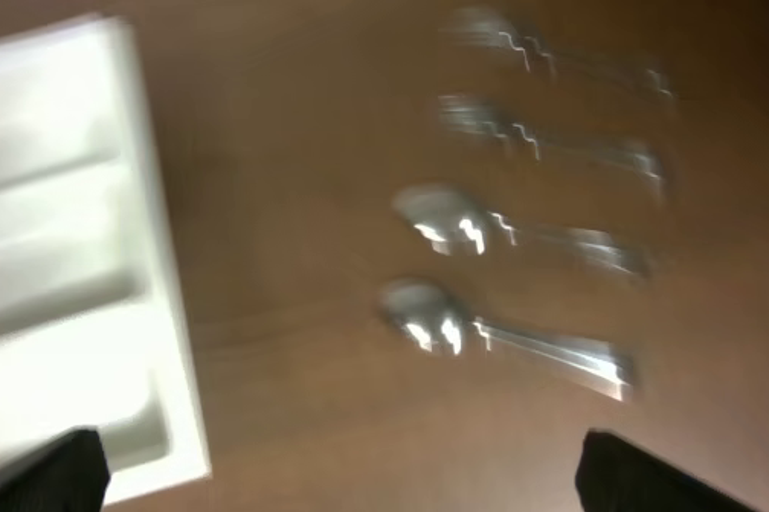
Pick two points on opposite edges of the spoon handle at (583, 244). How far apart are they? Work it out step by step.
True span ~ 11.5 cm
Endpoints: (496, 222), (645, 260)
Span in the image = sqrt((645 - 496)**2 + (260 - 222)**2) = 154 px
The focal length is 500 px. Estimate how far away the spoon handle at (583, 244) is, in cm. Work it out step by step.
Distance from the camera = focal length * true span / span in the image = 500 * 11.5 / 154 = 37.3 cm
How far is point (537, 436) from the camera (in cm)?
33.9
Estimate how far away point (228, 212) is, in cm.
38.6
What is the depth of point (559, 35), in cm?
42.7
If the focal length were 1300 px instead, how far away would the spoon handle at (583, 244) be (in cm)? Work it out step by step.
Distance from the camera = focal length * true span / span in the image = 1300 * 11.5 / 154 = 97.1 cm
